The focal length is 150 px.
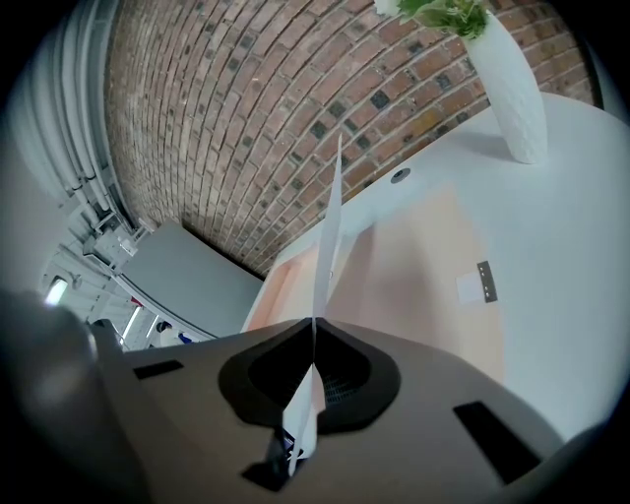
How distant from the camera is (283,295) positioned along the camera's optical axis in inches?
17.89

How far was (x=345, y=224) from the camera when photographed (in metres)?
0.42

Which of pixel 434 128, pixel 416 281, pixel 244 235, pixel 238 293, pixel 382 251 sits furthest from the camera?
pixel 238 293

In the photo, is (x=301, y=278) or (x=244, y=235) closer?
(x=301, y=278)

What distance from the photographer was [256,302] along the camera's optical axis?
0.65 metres

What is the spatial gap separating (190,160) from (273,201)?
46.0 centimetres

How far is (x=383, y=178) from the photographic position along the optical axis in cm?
40.0

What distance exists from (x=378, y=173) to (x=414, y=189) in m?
0.19

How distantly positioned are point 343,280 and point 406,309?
0.456 feet

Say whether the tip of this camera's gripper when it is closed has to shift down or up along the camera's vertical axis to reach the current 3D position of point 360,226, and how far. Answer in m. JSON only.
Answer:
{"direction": "up", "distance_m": 0.105}

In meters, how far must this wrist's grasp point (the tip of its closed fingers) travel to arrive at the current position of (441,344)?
0.13

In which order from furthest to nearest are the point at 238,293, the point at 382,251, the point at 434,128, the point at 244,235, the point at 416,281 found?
1. the point at 238,293
2. the point at 244,235
3. the point at 434,128
4. the point at 382,251
5. the point at 416,281

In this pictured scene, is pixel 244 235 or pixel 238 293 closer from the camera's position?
pixel 244 235

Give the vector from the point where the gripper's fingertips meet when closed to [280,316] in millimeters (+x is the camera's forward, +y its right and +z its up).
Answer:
(282, -94, -136)

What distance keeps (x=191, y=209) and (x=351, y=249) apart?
1.00 meters

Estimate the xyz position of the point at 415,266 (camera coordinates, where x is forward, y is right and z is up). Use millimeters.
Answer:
(181, 135, -24)

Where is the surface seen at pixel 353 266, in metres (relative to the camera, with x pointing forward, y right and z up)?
(0.283, 0.073, -0.034)

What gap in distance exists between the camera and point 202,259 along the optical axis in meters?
0.85

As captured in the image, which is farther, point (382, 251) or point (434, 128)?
point (434, 128)

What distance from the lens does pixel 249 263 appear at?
3.542 feet

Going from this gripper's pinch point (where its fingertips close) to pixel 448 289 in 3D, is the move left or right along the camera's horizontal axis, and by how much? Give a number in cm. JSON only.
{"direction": "right", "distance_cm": 15.2}

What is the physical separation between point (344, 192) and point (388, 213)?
245 millimetres

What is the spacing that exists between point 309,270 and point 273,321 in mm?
184

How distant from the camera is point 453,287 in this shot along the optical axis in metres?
0.13

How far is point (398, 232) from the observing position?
241mm

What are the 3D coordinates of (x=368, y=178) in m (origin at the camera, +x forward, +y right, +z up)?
(0.443, 0.169, 0.226)

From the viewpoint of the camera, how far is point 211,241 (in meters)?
0.99
